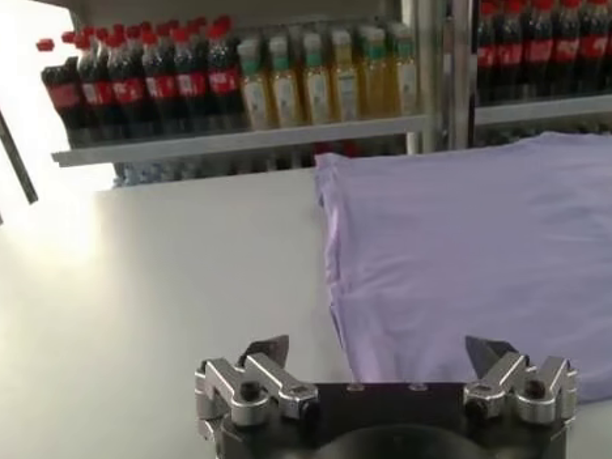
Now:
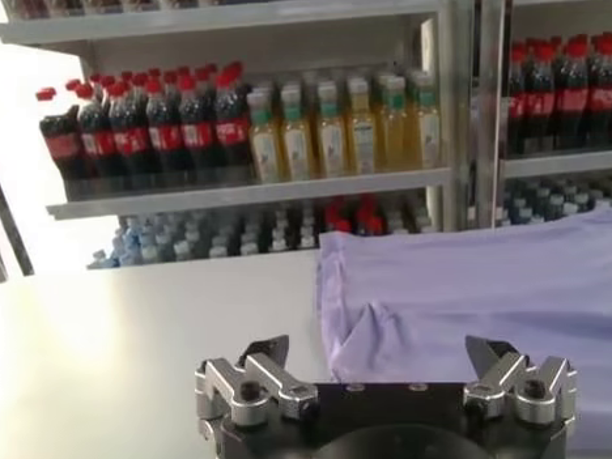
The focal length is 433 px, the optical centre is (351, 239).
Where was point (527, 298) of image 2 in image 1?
[472, 194]
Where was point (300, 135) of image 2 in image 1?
[287, 84]
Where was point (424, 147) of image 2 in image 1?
[402, 95]
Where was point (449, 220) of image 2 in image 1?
hidden
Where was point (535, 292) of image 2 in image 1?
[479, 190]
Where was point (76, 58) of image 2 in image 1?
[66, 11]
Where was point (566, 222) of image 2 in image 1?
[513, 146]
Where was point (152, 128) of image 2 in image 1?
[148, 78]
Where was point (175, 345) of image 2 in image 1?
[200, 230]
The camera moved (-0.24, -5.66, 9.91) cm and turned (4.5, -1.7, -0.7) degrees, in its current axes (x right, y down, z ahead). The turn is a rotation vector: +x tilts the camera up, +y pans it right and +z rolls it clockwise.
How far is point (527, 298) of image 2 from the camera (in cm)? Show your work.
Same point in image 1: (472, 194)
Lens distortion: small
With the camera's turn undone = (472, 194) rotated by (-4.5, 1.7, 0.7) degrees = (486, 229)
Disparity in y = 229 − 298 = -69 px
Pixels from centre = 229 − 239 = -10 px
Depth = (focal length × move down − pixels from centre × move ahead) / disparity = (433 × (-5.66) − (-10) × 9.91) / (-69) = (-2450.78 − (-99.1)) / (-69) = -2351.68 / (-69) = 34.1 cm
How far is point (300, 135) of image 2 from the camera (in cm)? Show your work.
Same point in image 1: (287, 84)
Lens distortion: small
With the camera's turn undone = (287, 84) rotated by (-4.5, 1.7, 0.7) degrees = (303, 121)
Disparity in y = 121 − 135 = -14 px
Pixels from centre = 121 − 239 = -118 px
Depth = (focal length × move down − pixels from centre × move ahead) / disparity = (433 × (-5.66) − (-118) × 9.91) / (-14) = (-2450.78 − (-1169.38)) / (-14) = -1281.4 / (-14) = 91.5 cm
